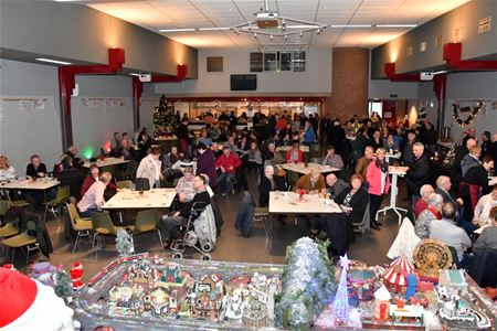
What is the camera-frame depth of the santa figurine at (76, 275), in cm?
438.7
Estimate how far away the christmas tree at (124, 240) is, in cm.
501.6
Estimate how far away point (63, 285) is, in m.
4.12
